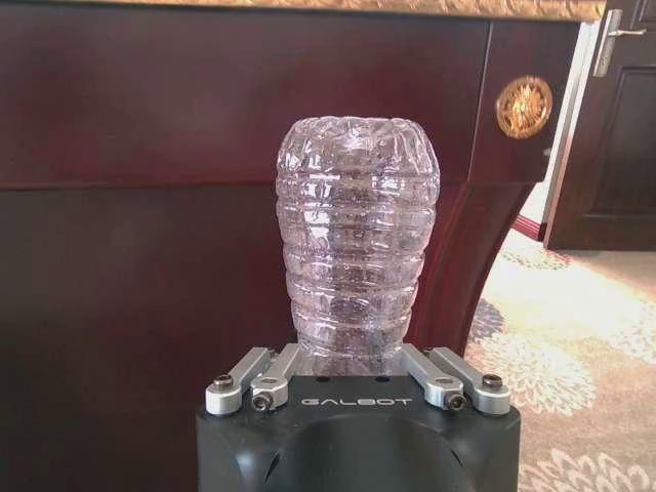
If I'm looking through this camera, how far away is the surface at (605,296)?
Around 146.9 cm.

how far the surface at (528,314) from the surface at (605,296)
It's about 36.8 cm.

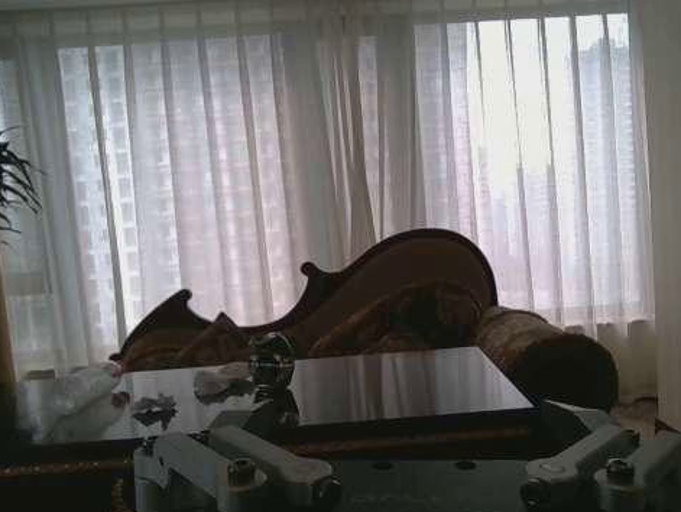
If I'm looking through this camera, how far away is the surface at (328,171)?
Around 305.1 cm.

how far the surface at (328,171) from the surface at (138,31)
It's about 122.7 cm.

